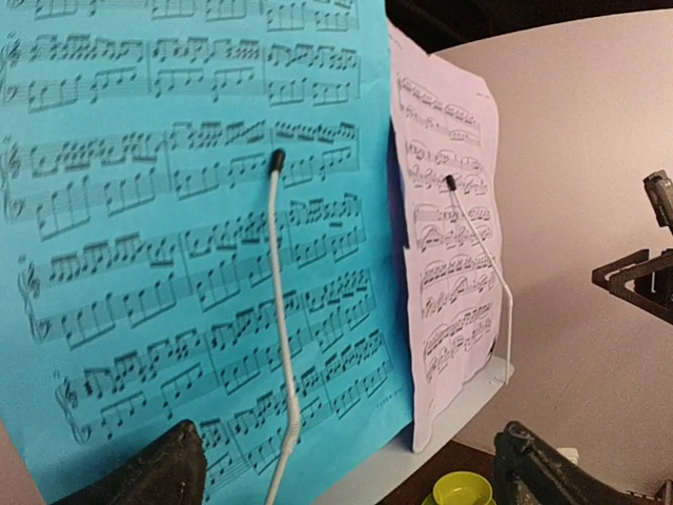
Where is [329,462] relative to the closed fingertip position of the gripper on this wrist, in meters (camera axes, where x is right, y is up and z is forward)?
(-0.009, -0.047, 0.067)

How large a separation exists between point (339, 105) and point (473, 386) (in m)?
0.26

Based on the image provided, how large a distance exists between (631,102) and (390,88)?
557 millimetres

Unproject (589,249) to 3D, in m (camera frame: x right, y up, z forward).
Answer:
(0.455, 0.025, 0.556)

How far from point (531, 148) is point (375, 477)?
0.65 m

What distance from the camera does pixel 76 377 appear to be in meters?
0.09

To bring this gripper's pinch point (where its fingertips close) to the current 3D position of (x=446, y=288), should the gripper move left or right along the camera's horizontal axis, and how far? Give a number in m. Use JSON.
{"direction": "right", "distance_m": 0.077}

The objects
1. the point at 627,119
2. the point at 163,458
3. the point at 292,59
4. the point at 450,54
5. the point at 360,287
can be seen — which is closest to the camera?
the point at 163,458

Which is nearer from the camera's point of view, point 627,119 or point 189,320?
point 189,320

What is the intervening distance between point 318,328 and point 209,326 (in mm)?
58

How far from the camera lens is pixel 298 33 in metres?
0.14

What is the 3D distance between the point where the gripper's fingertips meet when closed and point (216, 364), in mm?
62

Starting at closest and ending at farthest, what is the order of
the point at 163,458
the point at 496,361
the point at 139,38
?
the point at 163,458, the point at 139,38, the point at 496,361

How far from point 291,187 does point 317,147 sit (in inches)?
1.03

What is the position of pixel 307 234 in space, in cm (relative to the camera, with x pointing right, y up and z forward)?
(-1.8, 1.4, 16.5)

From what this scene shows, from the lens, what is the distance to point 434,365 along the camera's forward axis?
0.809 ft

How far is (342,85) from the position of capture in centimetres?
16.9

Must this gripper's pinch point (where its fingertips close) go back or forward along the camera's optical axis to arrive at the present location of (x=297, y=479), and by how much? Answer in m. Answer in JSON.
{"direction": "forward", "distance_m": 0.051}

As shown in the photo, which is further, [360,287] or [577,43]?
[577,43]

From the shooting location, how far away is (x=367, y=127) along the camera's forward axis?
18.5 centimetres

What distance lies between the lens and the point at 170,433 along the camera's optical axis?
0.08 m

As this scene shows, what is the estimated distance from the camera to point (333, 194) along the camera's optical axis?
17.7 centimetres

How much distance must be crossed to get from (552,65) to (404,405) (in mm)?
666

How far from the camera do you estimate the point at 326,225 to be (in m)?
0.17

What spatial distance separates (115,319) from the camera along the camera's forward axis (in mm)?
98

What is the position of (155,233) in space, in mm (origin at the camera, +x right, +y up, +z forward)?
(-66, 10, 109)

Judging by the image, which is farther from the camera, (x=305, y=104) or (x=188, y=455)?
(x=305, y=104)
